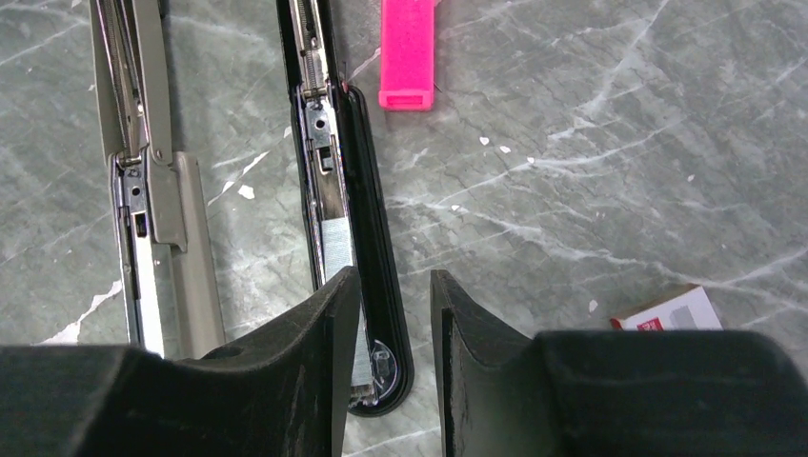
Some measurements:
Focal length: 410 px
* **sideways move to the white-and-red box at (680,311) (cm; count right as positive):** 12.3
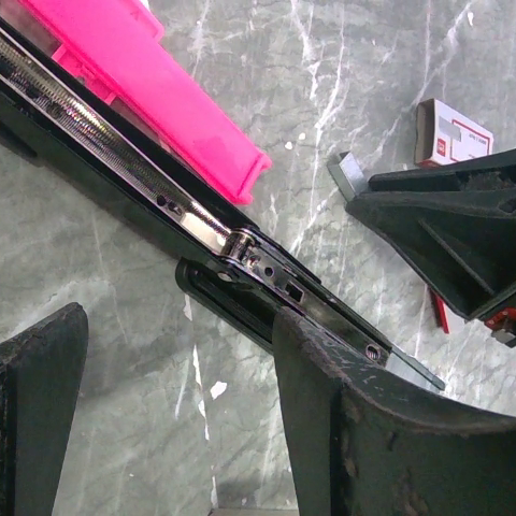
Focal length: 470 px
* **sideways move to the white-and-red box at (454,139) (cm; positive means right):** 16.4
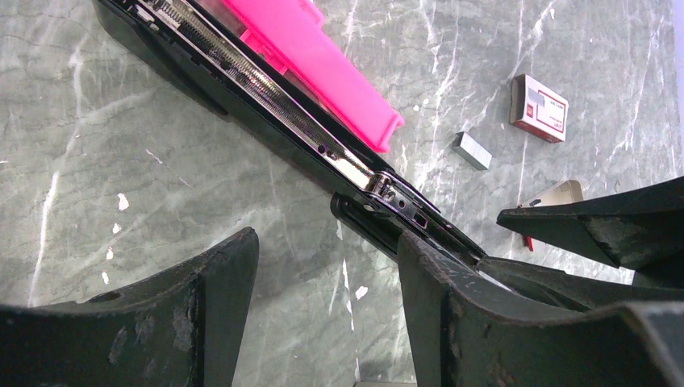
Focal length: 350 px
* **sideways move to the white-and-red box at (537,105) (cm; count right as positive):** 16.6
